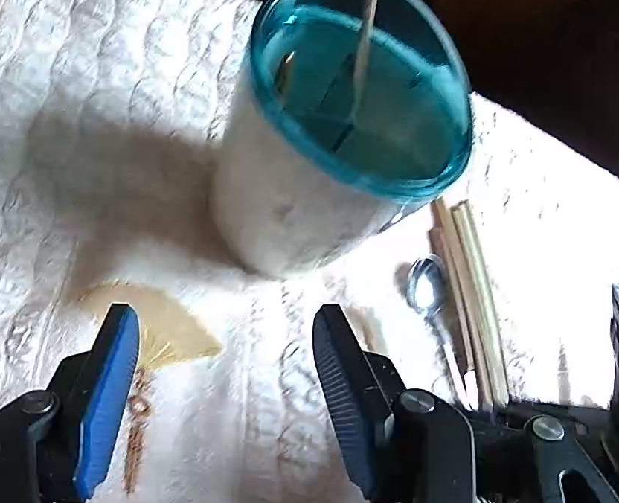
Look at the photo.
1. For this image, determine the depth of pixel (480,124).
0.385 m.
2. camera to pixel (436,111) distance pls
0.232 m.
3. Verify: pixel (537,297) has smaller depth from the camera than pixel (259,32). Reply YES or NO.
NO.
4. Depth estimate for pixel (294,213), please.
0.204 m.
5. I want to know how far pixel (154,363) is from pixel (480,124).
0.334 m.
